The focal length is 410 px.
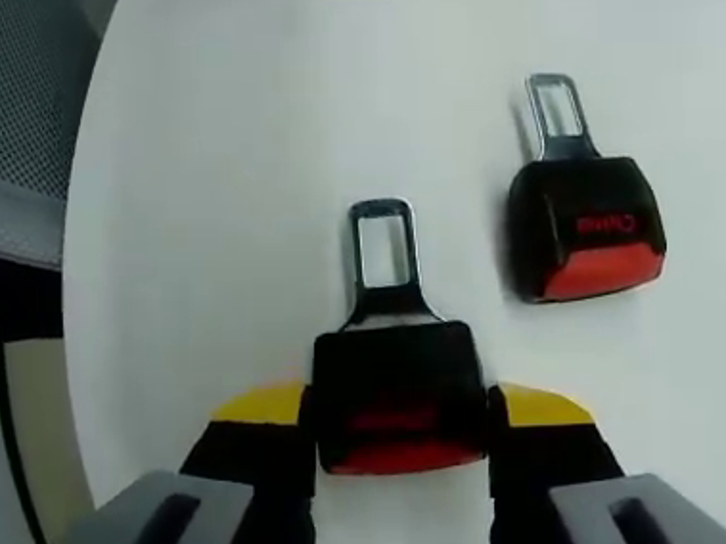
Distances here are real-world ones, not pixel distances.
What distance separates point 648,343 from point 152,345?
197mm

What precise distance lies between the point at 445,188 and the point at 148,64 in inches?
6.50

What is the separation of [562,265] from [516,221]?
0.026 meters

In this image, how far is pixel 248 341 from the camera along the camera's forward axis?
143 millimetres

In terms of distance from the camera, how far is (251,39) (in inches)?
6.67

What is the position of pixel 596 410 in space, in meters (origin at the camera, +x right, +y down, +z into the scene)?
(0.087, 0.056, 0.131)

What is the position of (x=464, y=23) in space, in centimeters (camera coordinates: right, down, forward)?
(4.8, -11.8, 16.5)

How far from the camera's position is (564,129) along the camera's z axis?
0.143 m

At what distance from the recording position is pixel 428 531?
0.127 metres

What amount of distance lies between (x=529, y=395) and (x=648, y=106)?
156 mm

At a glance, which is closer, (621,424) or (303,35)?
(621,424)

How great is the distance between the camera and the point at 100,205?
15.7 cm

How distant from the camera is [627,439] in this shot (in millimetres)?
127

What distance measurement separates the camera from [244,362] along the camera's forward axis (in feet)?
0.464

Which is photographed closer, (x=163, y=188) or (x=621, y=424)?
(x=621, y=424)

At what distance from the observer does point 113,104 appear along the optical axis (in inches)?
6.60

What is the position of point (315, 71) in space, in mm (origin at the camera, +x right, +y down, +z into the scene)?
(-22, -87, 163)

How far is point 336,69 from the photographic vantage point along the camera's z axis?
0.534 ft

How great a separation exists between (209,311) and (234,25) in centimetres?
14.2

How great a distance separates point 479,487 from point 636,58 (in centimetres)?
21.8
